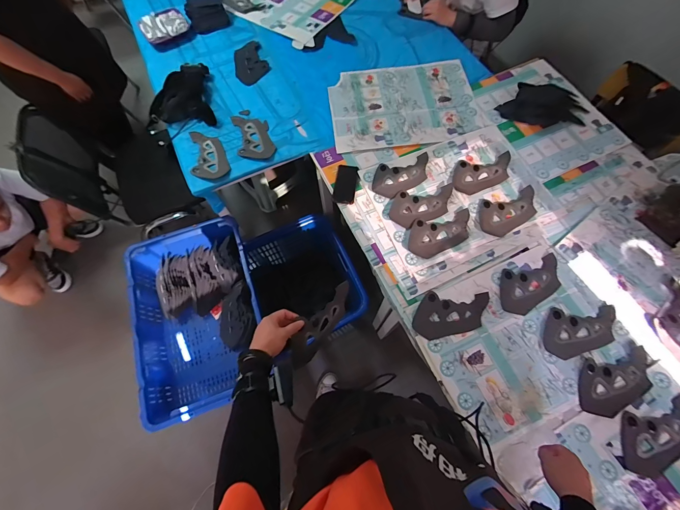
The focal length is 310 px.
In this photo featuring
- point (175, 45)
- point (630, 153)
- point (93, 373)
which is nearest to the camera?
point (630, 153)

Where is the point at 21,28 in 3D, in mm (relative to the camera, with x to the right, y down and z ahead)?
(-1260, -896, 1213)

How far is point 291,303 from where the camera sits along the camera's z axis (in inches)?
69.24

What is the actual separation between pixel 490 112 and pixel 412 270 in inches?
29.63

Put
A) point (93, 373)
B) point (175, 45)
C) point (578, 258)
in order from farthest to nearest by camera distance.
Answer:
1. point (93, 373)
2. point (175, 45)
3. point (578, 258)

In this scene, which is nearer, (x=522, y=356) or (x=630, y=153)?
(x=522, y=356)

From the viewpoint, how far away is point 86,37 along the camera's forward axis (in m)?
1.495

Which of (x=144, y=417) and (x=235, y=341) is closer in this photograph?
(x=144, y=417)

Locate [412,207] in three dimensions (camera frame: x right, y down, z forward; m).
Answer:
(0.233, -0.152, 0.991)

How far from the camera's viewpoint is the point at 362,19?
4.523 ft

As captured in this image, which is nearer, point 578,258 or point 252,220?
point 578,258

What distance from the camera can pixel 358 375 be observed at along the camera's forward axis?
158.1 centimetres

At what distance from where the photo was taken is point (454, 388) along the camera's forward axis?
2.636 ft

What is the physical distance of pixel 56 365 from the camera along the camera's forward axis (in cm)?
168.9

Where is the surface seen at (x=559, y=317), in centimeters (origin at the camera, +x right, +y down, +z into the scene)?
(62.9, 17.9, 87.9)

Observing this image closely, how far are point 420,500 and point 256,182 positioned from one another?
162.4 centimetres

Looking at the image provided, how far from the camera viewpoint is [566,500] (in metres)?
0.553

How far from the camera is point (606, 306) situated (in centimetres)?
89.6

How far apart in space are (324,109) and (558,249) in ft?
3.092

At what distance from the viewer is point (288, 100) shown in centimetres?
118.1

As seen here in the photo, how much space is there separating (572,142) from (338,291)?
1.064m

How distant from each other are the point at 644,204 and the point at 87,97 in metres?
2.257

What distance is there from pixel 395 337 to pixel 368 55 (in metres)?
1.316
